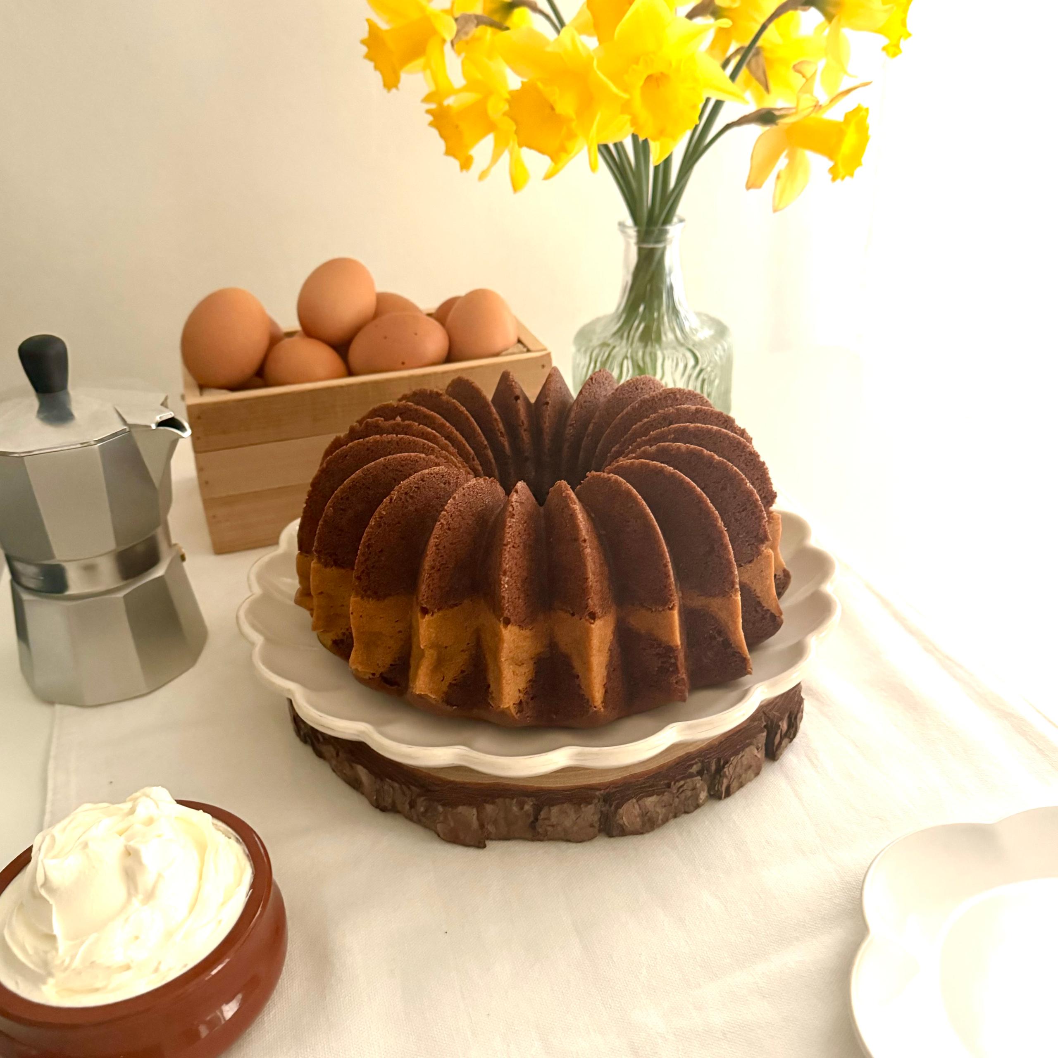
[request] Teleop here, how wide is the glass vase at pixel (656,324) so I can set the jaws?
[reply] about 8.3 cm
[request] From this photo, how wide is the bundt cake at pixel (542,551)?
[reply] about 21.7 cm
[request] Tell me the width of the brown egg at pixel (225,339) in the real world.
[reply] about 4.9 cm
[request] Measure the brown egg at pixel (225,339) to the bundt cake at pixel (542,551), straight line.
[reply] about 29.3 cm
